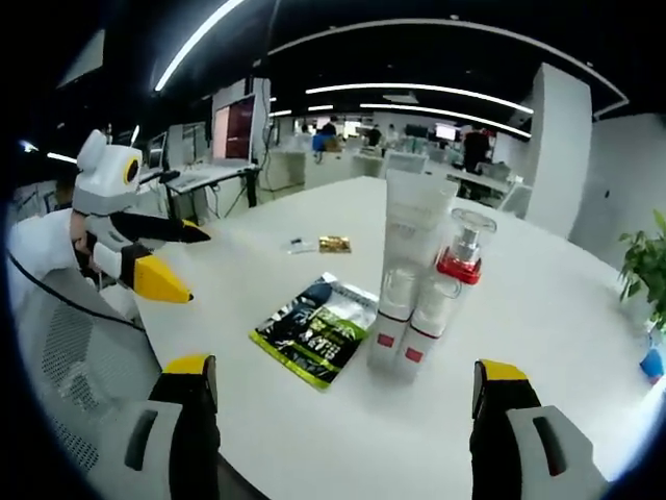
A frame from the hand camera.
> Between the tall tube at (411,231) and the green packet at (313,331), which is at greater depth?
the green packet
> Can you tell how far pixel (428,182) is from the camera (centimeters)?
about 15cm
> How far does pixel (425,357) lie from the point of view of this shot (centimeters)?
about 17cm
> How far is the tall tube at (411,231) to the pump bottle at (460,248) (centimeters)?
about 4cm
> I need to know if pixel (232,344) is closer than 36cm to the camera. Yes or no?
yes
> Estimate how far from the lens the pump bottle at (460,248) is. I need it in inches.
about 6in
